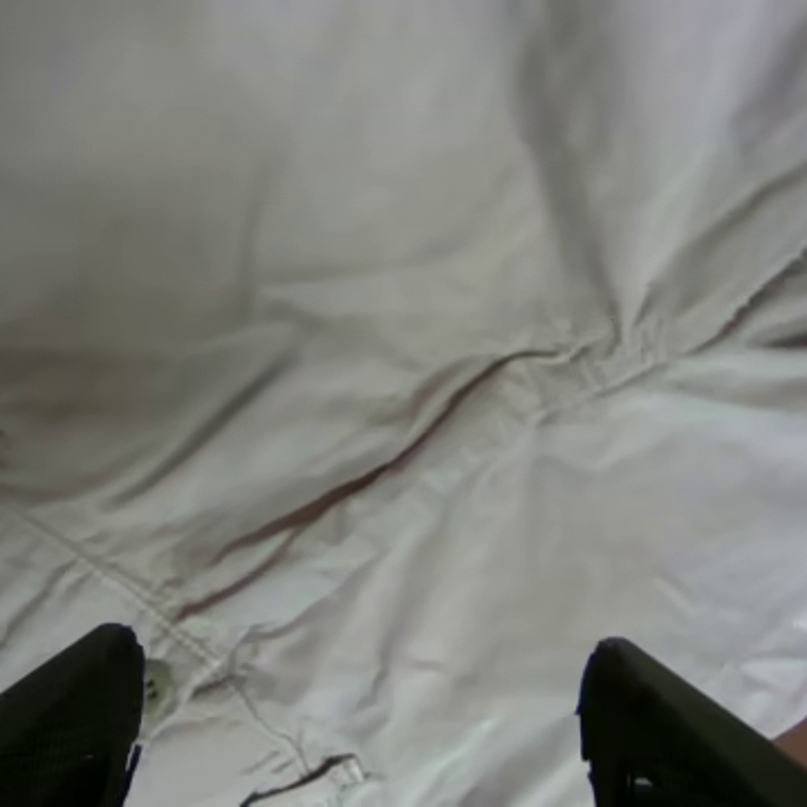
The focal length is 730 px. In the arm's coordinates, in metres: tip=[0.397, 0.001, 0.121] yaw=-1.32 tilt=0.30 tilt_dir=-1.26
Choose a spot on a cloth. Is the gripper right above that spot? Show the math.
Cloth: at (373, 276)
Where the gripper would land: (230, 338)
Offset right in the picture: about 0.042 m
Offset up in the picture: about 0.015 m
Picture right, in the arm's axes = (cos(yaw), sin(yaw)) = (cos(-1.32), sin(-1.32)) = (0.248, -0.969)
Picture up, in the arm's axes = (-sin(yaw), cos(yaw)) = (0.969, 0.248)
Move = offset right * picture right + offset up * picture up = 0.042 * (0.248, -0.969) + 0.015 * (0.969, 0.248) = (0.025, -0.037) m
Goal = tip + move = (0.397, 0.001) + (0.025, -0.037) = (0.422, -0.036) m
Distance to move = sqrt(0.025^2 + (-0.037)^2) = 0.045 m
Lined up (within 0.02 m)? 0.045 >= 0.02, so no
